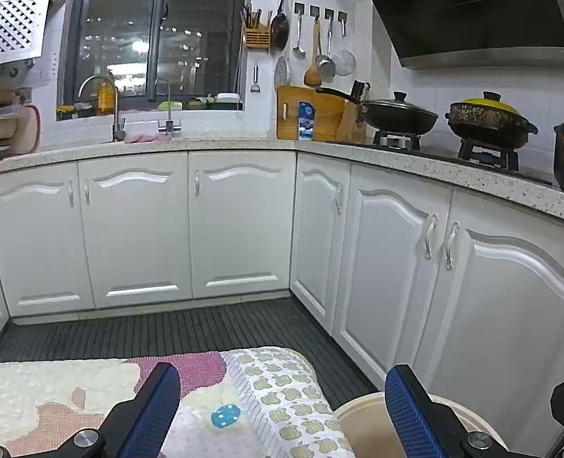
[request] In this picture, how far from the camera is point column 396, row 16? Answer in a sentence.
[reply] In camera coordinates, point column 396, row 16 has a depth of 1.31 m.
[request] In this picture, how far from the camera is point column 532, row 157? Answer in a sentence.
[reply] In camera coordinates, point column 532, row 157 has a depth of 0.98 m.
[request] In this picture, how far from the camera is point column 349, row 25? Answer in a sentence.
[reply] In camera coordinates, point column 349, row 25 has a depth of 1.71 m.
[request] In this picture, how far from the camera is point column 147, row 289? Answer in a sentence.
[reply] In camera coordinates, point column 147, row 289 has a depth of 1.45 m.
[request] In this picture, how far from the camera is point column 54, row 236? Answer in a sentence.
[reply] In camera coordinates, point column 54, row 236 has a depth of 1.24 m.
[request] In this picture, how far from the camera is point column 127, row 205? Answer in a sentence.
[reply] In camera coordinates, point column 127, row 205 has a depth of 1.32 m.
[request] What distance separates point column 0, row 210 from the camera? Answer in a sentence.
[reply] The distance between the lens and point column 0, row 210 is 1.11 m.
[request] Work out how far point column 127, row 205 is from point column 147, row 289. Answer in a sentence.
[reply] A straight line from point column 127, row 205 to point column 147, row 289 would be 0.38 m long.
